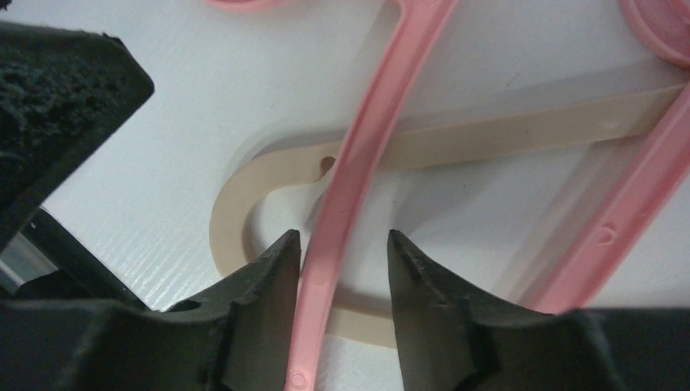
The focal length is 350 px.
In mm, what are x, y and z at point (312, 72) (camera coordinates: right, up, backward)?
(-14, 51, -145)

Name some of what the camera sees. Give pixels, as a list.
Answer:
- beige hanger (487, 130)

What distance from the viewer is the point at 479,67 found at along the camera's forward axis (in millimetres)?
136

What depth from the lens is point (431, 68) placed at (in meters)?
0.138

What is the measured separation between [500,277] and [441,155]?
58mm

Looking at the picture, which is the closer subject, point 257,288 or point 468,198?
point 257,288

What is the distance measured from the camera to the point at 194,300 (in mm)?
76

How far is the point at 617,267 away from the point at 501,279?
0.149 feet

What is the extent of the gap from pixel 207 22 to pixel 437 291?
0.459ft

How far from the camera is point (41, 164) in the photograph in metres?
0.056

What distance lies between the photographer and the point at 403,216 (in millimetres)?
149

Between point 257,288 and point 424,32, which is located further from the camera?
point 424,32

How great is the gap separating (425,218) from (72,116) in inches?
4.81

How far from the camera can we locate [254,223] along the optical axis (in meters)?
0.158

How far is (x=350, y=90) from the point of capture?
0.144 meters

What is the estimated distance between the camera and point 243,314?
0.067 metres

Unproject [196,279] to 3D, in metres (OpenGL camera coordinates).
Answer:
(-0.072, -0.040, -0.167)

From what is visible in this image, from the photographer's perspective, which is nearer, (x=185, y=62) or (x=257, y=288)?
(x=257, y=288)
